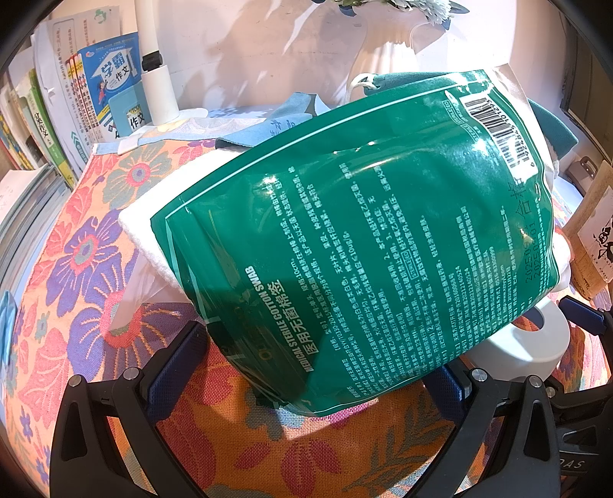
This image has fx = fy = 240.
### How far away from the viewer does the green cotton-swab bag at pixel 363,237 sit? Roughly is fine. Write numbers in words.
Five centimetres.

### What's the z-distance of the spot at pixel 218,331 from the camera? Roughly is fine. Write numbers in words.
Seven centimetres.

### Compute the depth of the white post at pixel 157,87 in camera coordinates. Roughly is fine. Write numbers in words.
Twenty-three centimetres.

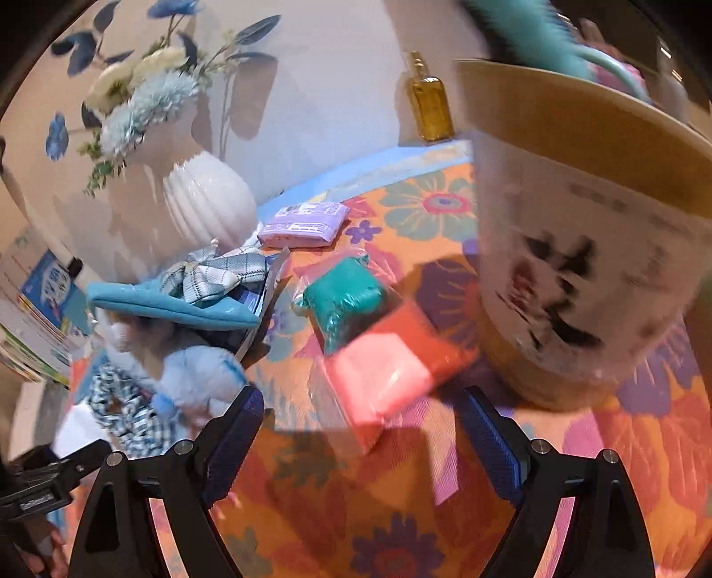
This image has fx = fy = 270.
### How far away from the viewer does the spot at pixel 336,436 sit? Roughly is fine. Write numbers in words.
Thirteen centimetres.

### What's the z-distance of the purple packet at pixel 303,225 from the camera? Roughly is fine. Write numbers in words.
Twenty-one centimetres.

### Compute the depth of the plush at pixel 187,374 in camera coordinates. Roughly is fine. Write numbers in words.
Twelve centimetres.

